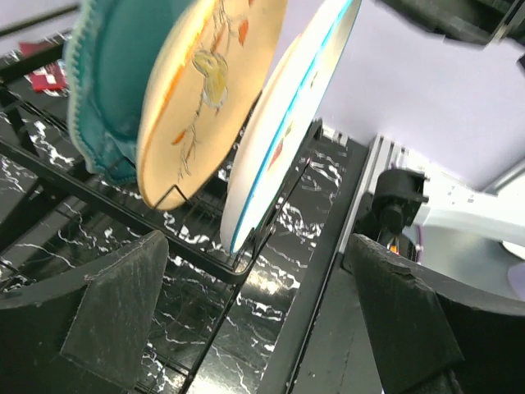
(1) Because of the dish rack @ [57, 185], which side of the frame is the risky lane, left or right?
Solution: Left
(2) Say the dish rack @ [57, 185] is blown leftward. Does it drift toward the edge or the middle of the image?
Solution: The edge
